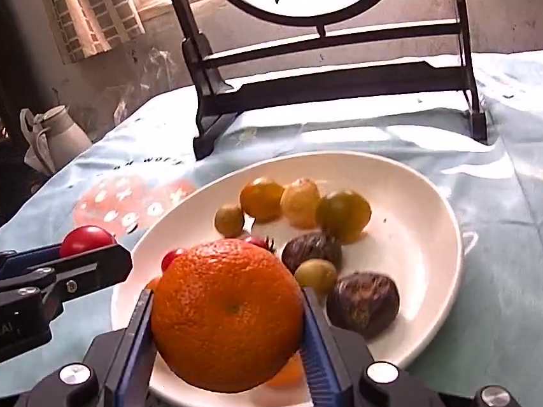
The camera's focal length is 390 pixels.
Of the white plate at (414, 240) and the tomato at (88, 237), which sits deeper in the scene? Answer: The white plate.
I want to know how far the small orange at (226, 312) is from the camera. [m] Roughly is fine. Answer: That's 0.10 m.
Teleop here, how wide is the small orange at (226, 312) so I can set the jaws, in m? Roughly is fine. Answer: Close to 0.04 m.
